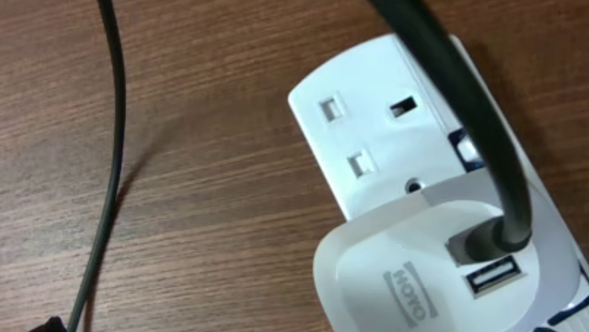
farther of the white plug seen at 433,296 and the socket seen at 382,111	The socket.
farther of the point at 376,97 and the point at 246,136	The point at 246,136.
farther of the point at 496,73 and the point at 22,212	The point at 22,212.
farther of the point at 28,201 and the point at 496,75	The point at 28,201.
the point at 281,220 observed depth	8 inches.
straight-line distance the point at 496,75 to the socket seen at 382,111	2 inches.
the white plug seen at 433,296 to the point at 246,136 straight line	4 inches.
